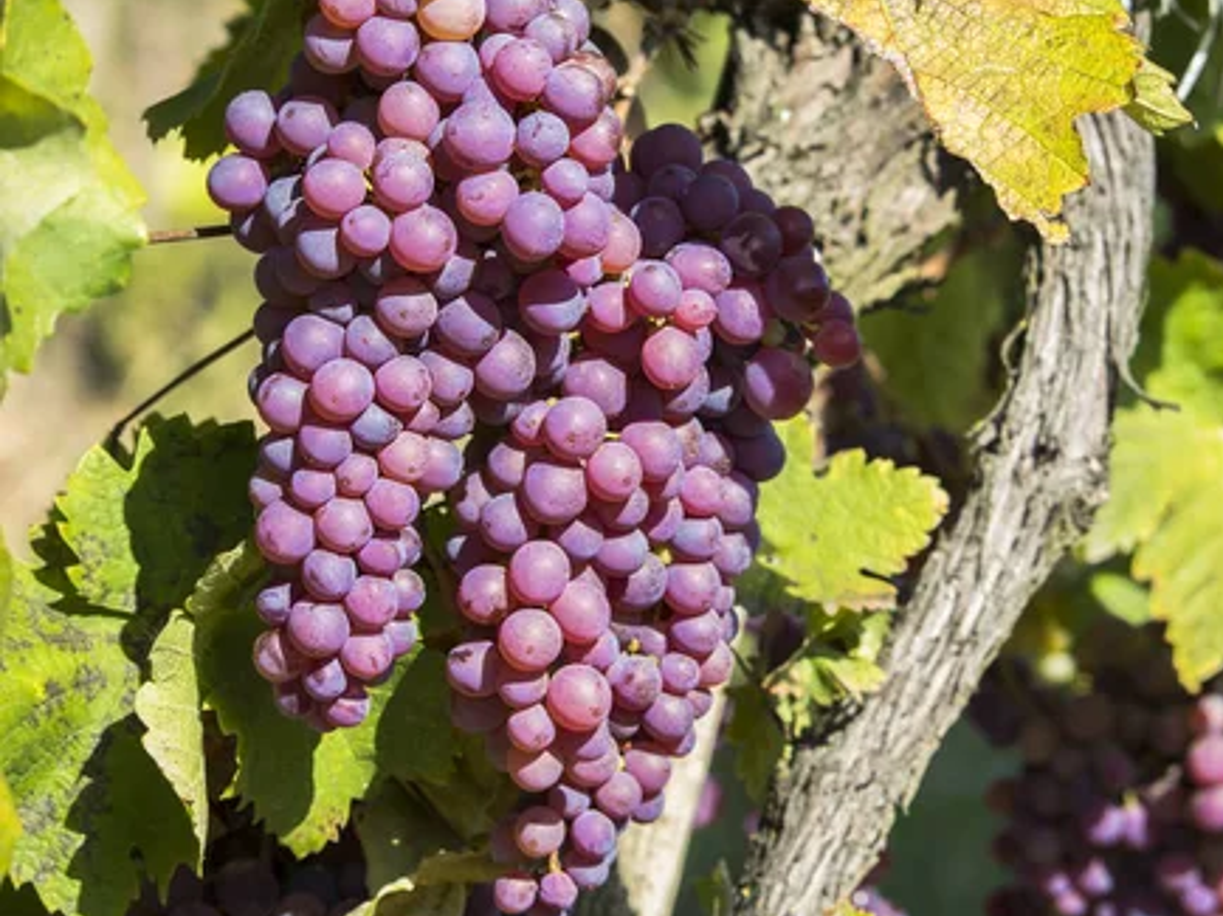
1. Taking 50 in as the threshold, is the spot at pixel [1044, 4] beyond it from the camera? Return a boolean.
False
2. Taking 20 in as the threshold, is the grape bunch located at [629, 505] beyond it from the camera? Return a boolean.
True
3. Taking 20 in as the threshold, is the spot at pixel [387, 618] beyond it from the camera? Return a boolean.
True
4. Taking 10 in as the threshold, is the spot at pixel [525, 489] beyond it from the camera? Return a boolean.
True
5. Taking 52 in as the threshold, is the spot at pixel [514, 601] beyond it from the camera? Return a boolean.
False
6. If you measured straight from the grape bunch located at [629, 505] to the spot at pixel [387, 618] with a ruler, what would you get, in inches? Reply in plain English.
The vector from the grape bunch located at [629, 505] to the spot at pixel [387, 618] has a length of 2.3 in.
